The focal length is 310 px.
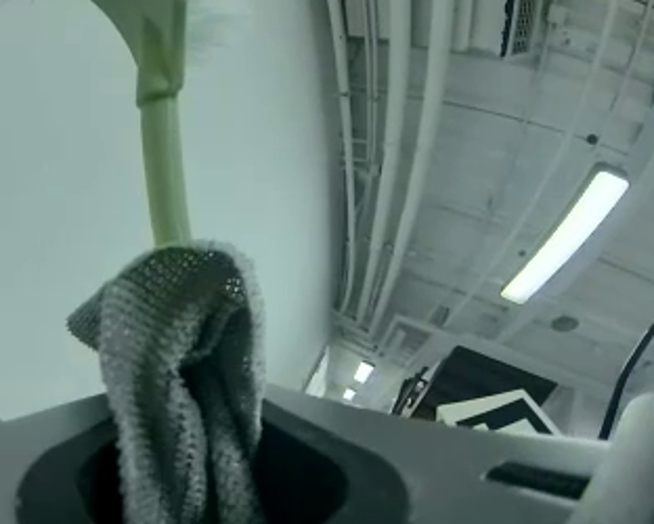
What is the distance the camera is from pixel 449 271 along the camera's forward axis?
8.746ft

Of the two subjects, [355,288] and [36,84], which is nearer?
[36,84]

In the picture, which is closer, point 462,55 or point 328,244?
point 462,55

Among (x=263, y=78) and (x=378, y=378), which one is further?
(x=378, y=378)

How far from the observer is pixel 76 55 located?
33.7cm

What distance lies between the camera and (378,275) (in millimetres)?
2666

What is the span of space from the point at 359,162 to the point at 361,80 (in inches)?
19.41

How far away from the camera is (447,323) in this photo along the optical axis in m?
3.06

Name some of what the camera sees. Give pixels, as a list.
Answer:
- grey cloth (183, 365)

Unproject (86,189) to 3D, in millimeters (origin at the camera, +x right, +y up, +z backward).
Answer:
(-432, 131, -455)

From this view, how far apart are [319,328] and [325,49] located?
245.3cm

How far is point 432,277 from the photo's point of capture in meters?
2.82

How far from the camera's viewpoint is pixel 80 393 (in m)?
0.60

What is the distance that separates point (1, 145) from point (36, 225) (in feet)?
0.52

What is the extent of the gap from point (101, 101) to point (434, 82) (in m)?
1.20

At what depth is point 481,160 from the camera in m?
1.81

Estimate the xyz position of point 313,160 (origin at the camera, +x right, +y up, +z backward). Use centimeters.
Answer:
(-4.8, 47.6, -148.0)

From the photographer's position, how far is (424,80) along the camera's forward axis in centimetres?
154.5
